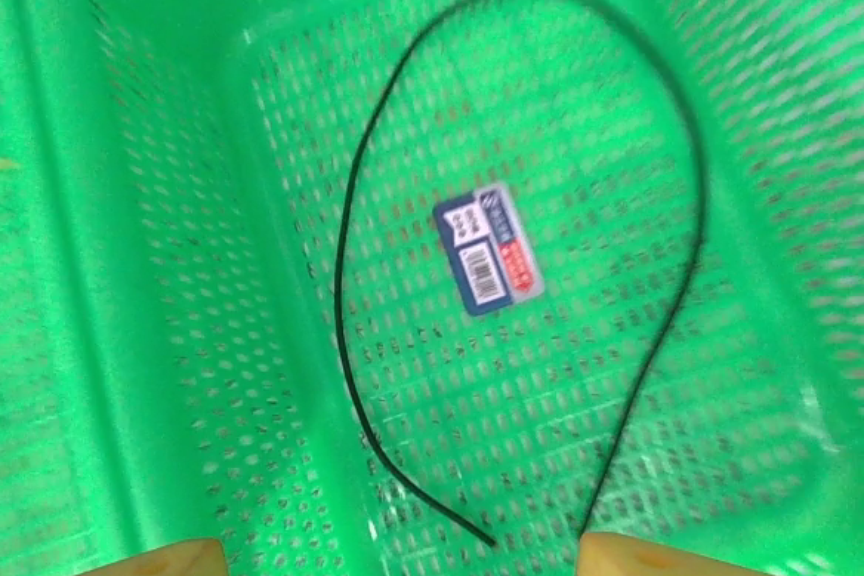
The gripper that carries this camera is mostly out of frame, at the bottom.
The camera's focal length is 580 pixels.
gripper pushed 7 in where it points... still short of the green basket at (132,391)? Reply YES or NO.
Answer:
NO.
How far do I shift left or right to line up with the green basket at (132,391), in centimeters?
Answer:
I'd say 8.0 cm left.
